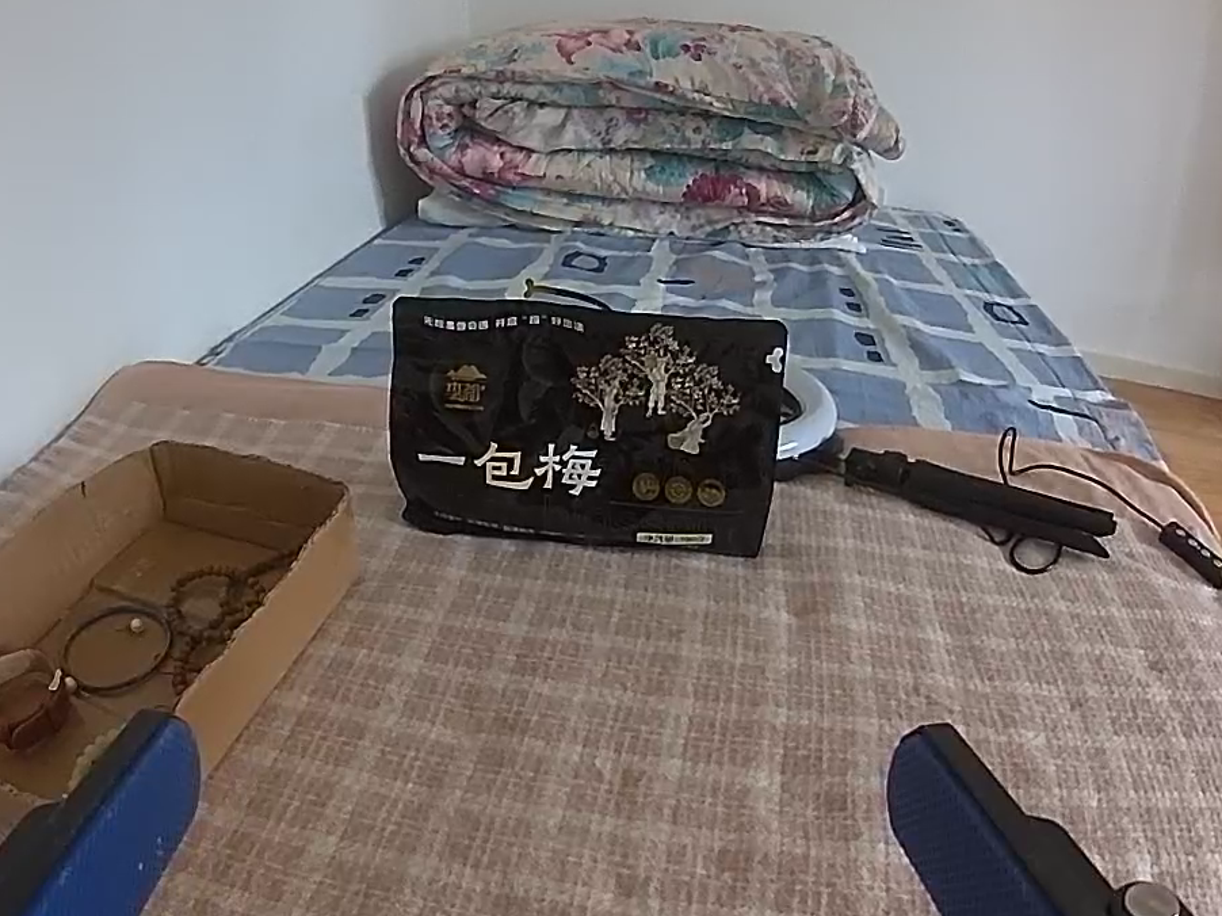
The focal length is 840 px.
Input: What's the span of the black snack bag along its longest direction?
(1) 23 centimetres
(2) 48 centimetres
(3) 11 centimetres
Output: 1
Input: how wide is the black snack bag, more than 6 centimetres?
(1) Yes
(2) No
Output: 1
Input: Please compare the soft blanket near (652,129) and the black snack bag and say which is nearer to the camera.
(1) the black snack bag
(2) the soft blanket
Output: 1
